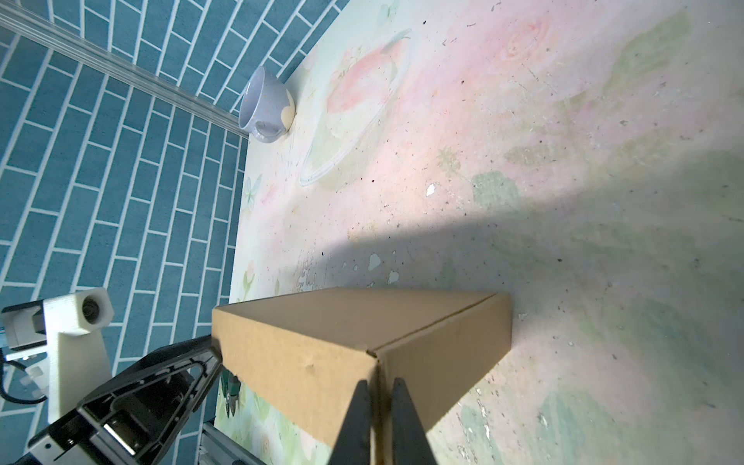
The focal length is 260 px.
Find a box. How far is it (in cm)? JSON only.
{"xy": [300, 346], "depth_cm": 12.7}
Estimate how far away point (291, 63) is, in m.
0.624
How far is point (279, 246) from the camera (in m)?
0.492
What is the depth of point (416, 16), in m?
0.340
